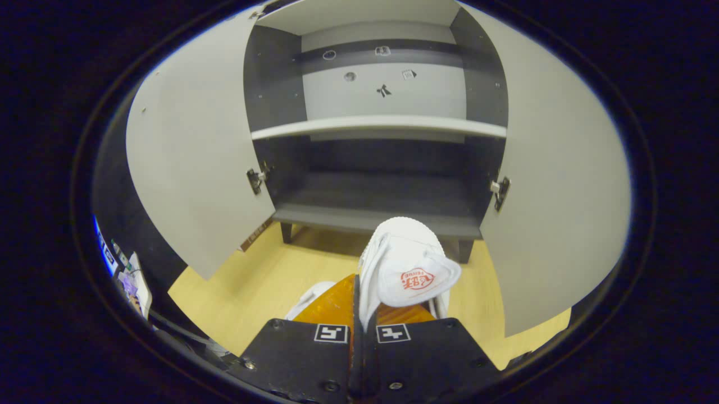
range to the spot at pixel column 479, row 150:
31.9 centimetres.
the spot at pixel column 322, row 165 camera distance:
59.4 centimetres.
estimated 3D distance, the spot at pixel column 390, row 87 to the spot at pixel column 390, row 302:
54.1 centimetres.
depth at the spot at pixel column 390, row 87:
39.4 centimetres.
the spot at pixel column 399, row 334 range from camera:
6.1 centimetres.
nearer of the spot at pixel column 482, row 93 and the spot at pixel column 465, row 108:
The spot at pixel column 482, row 93.
